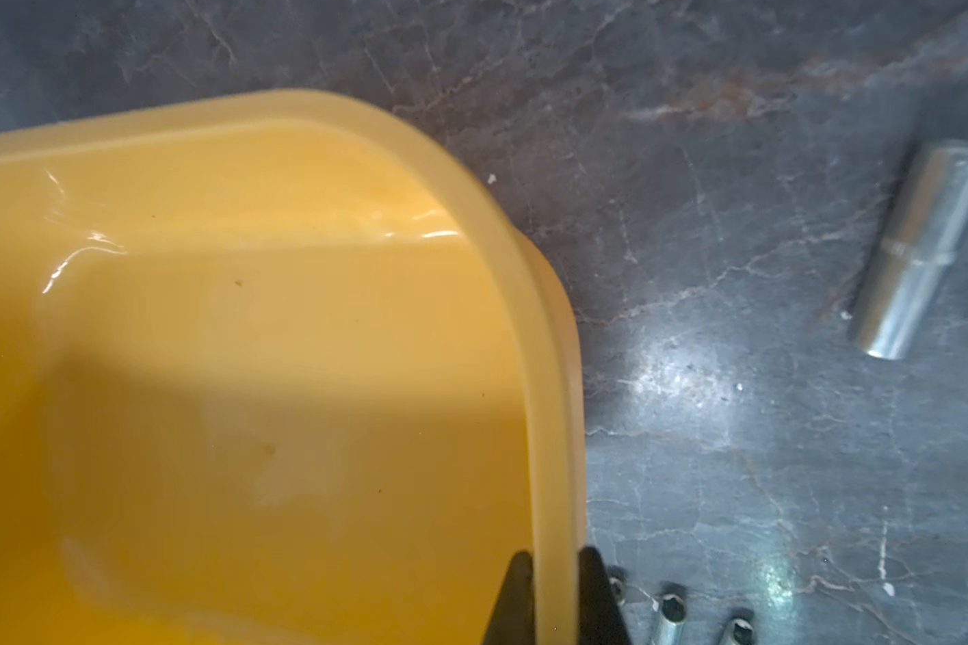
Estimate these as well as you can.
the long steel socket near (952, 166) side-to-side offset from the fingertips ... 83 millimetres right
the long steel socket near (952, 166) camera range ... 97 millimetres
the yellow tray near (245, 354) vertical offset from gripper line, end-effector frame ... 3 millimetres up
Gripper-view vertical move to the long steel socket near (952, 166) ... up
